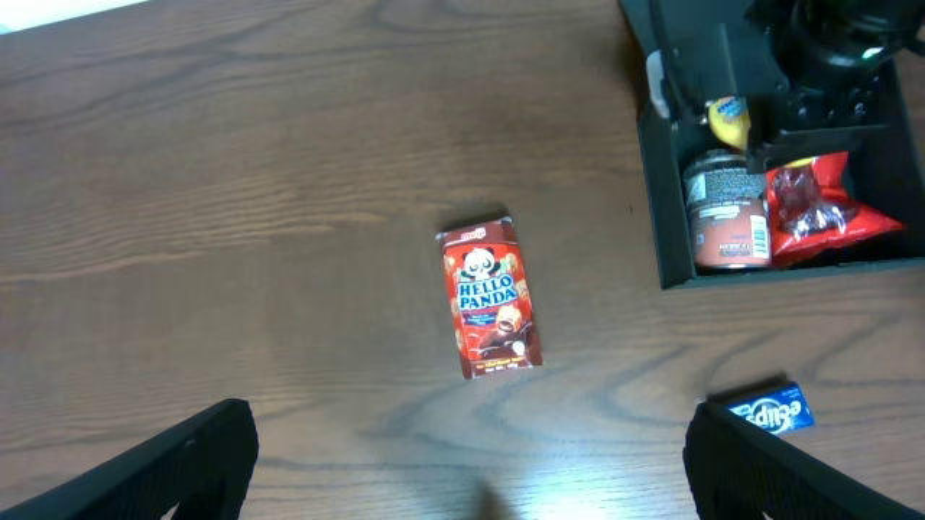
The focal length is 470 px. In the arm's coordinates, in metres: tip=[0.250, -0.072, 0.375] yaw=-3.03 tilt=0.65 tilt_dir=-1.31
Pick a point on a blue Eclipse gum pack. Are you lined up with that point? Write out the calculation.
Blue Eclipse gum pack: pixel (778, 412)
Going straight down, the gripper lands at: (503, 365)
Error right in the picture ≈ 0.246 m
Error up in the picture ≈ -0.039 m
Picture right, in the arm's axes = (cos(yaw), sin(yaw)) = (cos(-3.03), sin(-3.03)) = (-0.994, -0.111)
Picture up, in the arm's axes = (-sin(yaw), cos(yaw)) = (0.111, -0.994)
Move = error right · picture right + error up · picture up = 0.246 · (-0.994, -0.111) + (-0.039) · (0.111, -0.994) = (-0.249, 0.011) m
Target = tip + move = (0.250, -0.072) + (-0.249, 0.011) = (0.001, -0.061) m
Distance to move = √((-0.249)² + 0.011²) = 0.249 m
Lined up (within 0.02 m)? 0.249 ≥ 0.02, so no
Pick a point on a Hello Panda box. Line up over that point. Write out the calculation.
Hello Panda box: pixel (483, 260)
Going straight down, the gripper lands at: (503, 365)
Error right in the picture ≈ -0.018 m
Error up in the picture ≈ 0.098 m
Picture right, in the arm's axes = (cos(yaw), sin(yaw)) = (cos(-3.03), sin(-3.03)) = (-0.994, -0.111)
Picture up, in the arm's axes = (-sin(yaw), cos(yaw)) = (0.111, -0.994)
Move = error right · picture right + error up · picture up = -0.018 · (-0.994, -0.111) + 0.098 · (0.111, -0.994) = (0.029, -0.095) m
Target = tip + move = (0.250, -0.072) + (0.029, -0.095) = (0.279, -0.167) m
Distance to move = √(0.029² + (-0.095)²) = 0.099 m
Lined up to begin with (within 0.02 m)? 0.099 ≥ 0.02, so no
